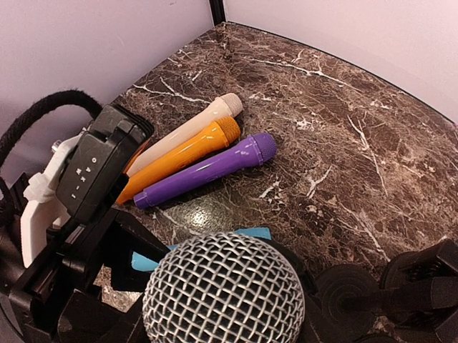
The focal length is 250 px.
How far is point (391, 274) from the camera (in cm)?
26.0
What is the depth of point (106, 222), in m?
0.144
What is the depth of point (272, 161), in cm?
38.9
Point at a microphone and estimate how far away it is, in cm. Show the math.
Pixel: (252, 151)
Opposite edges: (140, 208), (274, 140)
Size in the image = √((274 − 140)² + (208 − 140)²) = 150 px
Real size ≈ 23.1 cm
Distance = focal length × real size / size in the image = 250 × 23.1 / 150 = 38.5 cm
